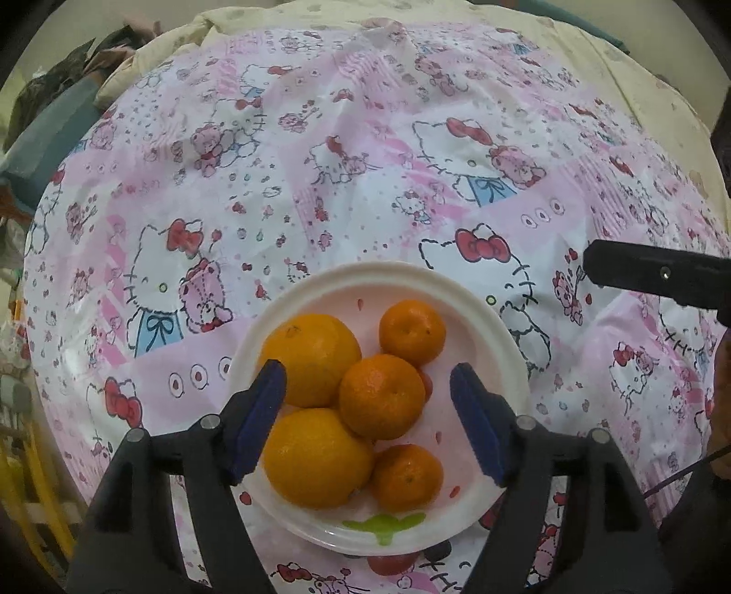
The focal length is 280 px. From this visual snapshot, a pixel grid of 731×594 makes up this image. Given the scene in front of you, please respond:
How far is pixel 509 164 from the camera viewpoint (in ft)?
0.806

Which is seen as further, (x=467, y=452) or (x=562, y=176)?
(x=562, y=176)

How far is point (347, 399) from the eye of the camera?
0.128 meters

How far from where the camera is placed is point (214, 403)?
0.544 ft

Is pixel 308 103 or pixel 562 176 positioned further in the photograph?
pixel 308 103

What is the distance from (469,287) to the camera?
201mm

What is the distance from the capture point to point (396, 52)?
30.9cm

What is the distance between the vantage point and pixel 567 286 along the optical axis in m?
0.198

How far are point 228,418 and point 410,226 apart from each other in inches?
7.65

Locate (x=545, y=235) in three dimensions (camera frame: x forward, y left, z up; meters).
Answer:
(0.213, -0.160, 0.052)

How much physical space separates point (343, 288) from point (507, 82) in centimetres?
45.8

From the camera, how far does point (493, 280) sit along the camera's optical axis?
200mm

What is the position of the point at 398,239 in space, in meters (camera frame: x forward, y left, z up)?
(0.221, -0.025, 0.043)

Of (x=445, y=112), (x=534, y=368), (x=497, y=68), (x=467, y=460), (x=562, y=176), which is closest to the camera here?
(x=467, y=460)

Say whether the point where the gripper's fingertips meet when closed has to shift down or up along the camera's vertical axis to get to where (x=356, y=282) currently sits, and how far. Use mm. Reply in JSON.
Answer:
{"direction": "up", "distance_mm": 43}

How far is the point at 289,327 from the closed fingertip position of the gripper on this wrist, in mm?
55

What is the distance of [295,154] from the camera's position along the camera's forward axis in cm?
24.7

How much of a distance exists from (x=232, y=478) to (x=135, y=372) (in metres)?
0.180

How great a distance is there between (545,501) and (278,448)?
0.397 ft

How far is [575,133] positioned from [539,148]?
0.475ft

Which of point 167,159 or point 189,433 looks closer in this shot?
point 189,433

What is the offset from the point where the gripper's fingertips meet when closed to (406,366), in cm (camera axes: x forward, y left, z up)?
(0.9, -2.1, -0.3)

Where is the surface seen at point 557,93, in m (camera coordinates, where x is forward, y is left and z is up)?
(0.342, -0.366, 0.383)

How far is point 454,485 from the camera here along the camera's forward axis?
0.468ft

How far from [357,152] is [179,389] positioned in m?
0.268

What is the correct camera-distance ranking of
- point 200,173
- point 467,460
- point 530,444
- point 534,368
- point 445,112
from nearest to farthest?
point 530,444 → point 467,460 → point 534,368 → point 200,173 → point 445,112

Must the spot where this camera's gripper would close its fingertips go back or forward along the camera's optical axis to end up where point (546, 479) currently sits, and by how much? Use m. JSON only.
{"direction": "back", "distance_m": 0.083}
